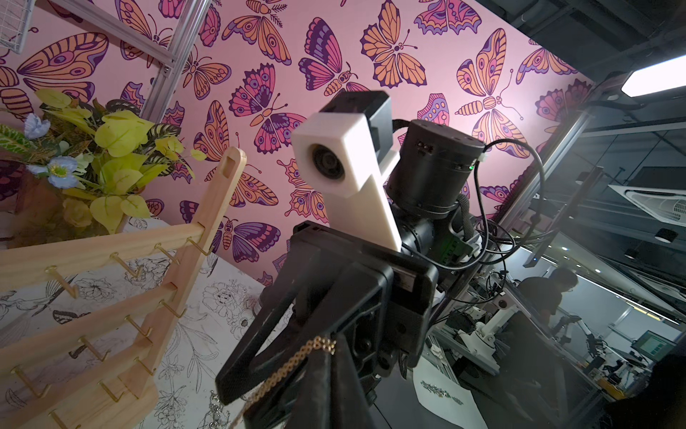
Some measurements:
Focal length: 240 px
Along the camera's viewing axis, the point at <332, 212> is 7 inches out.
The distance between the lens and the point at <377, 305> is 5 inches.
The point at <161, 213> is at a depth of 30 inches.
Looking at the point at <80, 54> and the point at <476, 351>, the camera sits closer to the point at <80, 54>.
